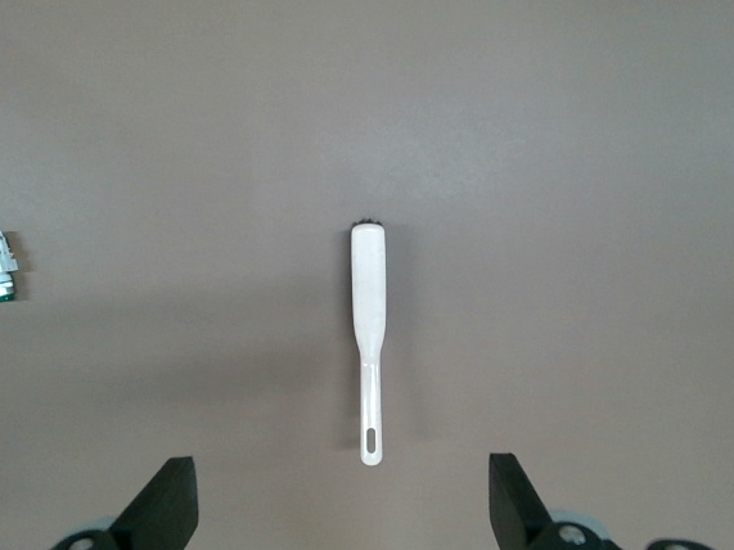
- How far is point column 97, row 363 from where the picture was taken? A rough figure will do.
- Roughly 62cm
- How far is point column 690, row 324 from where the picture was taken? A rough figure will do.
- Roughly 63cm
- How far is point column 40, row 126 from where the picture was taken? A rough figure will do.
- Roughly 59cm
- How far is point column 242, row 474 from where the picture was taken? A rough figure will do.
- Roughly 65cm
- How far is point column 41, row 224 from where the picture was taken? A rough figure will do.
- Roughly 60cm
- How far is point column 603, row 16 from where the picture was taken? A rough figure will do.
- Roughly 58cm
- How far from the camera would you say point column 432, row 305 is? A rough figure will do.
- Roughly 62cm
